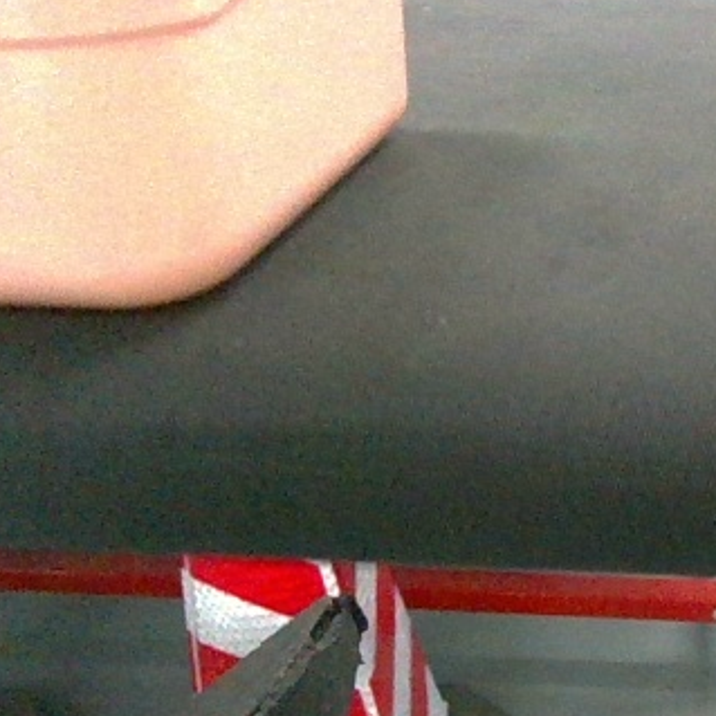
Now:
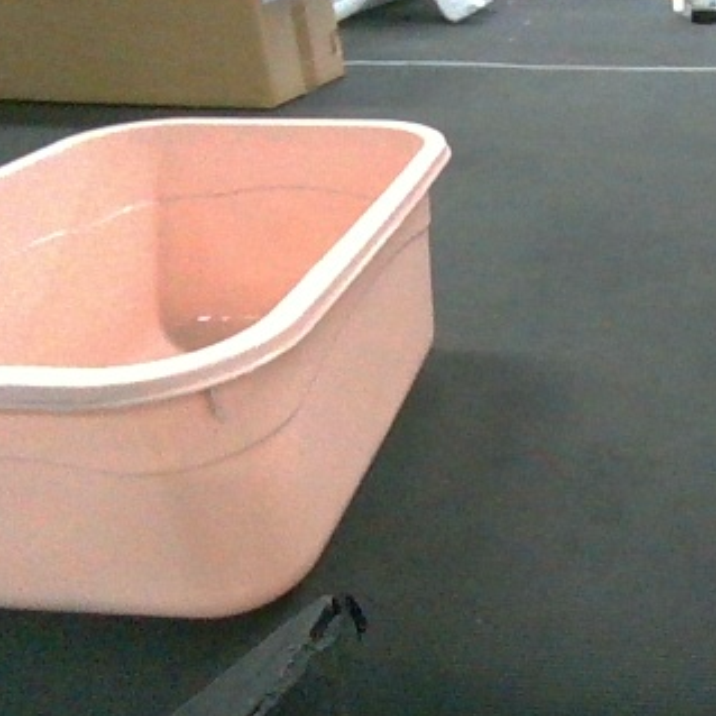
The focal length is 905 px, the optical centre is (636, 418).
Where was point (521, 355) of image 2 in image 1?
[506, 136]
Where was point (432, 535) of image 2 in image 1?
[390, 252]
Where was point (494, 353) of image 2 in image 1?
[475, 134]
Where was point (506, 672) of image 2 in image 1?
[473, 364]
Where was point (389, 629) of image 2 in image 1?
[329, 324]
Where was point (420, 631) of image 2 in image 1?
[368, 327]
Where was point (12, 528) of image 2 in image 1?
out of view
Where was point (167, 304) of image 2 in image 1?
hidden
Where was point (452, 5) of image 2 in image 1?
out of view
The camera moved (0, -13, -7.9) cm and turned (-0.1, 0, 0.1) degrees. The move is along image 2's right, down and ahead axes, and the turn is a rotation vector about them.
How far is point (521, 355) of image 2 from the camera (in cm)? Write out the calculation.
Match in image 1: (506, 136)
Lens distortion: small
Corrected for the turn = (506, 136) rotated by (0.1, 0, -0.1) degrees = (505, 134)
Parallax in y = 134 - 355 = -221 px
Pixels from centre = 134 - 418 = -284 px
Depth = (focal length × move down - pixels from centre × move ahead) / parallax = (905 × (-13) - (-284) × (-7.9)) / (-221) = (-11765 - 2243.6) / (-221) = -14008.6 / (-221) = 63.4 cm
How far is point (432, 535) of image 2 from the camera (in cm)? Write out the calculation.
Match in image 1: (390, 252)
Lens distortion: small
Corrected for the turn = (390, 252) rotated by (0.1, 0, -0.1) degrees = (390, 251)
Parallax in y = 251 - 535 = -284 px
Pixels from centre = 251 - 418 = -167 px
Depth = (focal length × move down - pixels from centre × move ahead) / parallax = (905 × (-13) - (-167) × (-7.9)) / (-284) = (-11765 - 1319.3) / (-284) = -13084.3 / (-284) = 46.1 cm
